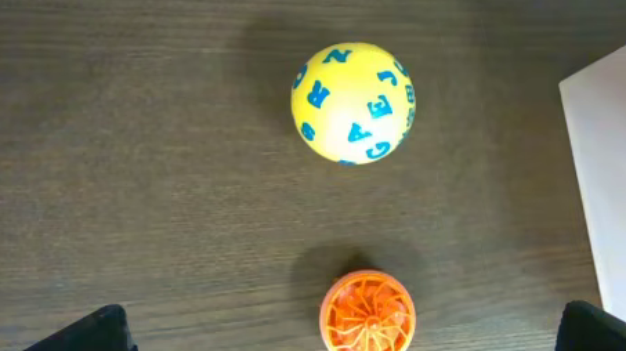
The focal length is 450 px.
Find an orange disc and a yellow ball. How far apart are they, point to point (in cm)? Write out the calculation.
Orange disc: at (368, 311), depth: about 23.7 cm
Yellow ball: at (353, 86), depth: about 21.6 cm
Difference across the image: about 11.5 cm
Depth difference = 23.7 - 21.6 = 2.1 cm
Straight-line distance = sqrt(difference across the image^2 + depth difference^2) = sqrt(11.5^2 + 2.1^2) = 11.7 cm
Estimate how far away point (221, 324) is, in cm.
25.3
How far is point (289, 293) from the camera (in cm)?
26.0
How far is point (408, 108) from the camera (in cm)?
22.8
